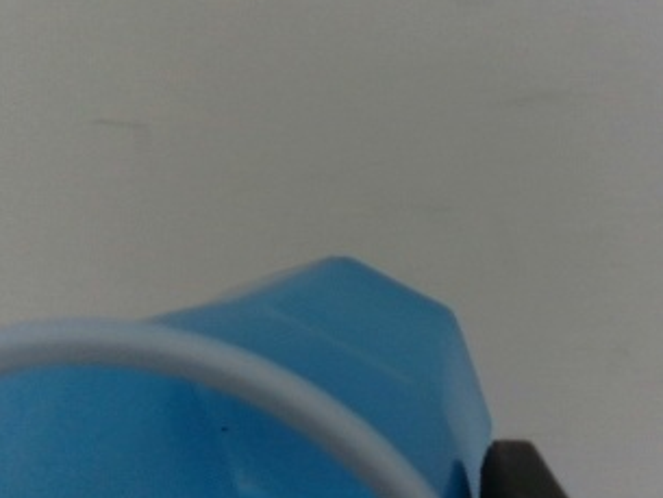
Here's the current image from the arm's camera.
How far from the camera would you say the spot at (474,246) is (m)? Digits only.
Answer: 0.259
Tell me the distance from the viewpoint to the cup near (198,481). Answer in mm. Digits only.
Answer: 164
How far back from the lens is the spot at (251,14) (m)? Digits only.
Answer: 0.270
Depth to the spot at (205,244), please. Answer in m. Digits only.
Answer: 0.277
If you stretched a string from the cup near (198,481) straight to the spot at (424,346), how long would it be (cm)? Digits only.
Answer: 10.6
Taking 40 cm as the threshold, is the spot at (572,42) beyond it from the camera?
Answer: No
